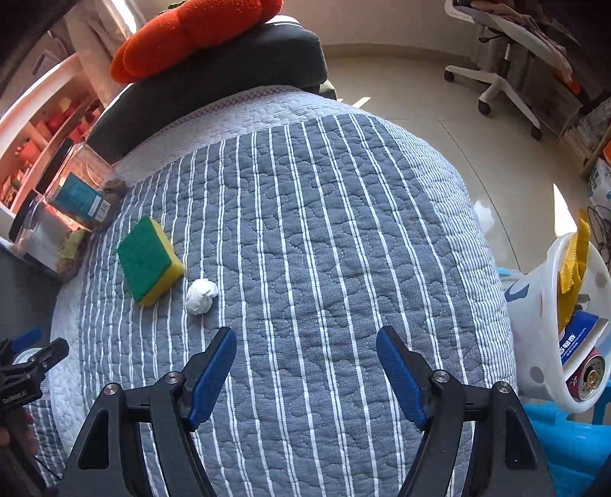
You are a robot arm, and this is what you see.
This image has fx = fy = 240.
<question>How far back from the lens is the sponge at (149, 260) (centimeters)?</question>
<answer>19.5 cm</answer>
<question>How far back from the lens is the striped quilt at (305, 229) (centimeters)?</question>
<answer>21.2 cm</answer>
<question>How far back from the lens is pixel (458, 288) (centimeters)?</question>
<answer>16.8 cm</answer>
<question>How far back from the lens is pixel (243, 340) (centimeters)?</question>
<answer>18.3 cm</answer>
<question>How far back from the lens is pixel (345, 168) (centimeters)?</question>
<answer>22.7 cm</answer>
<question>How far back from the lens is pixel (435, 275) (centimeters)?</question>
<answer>17.4 cm</answer>
